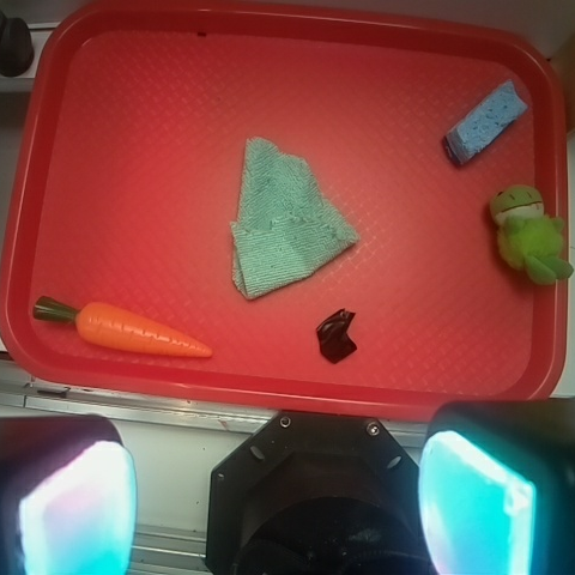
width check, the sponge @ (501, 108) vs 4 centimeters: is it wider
no

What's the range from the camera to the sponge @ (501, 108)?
~28.2 centimeters

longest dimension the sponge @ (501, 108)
~7.0 centimeters

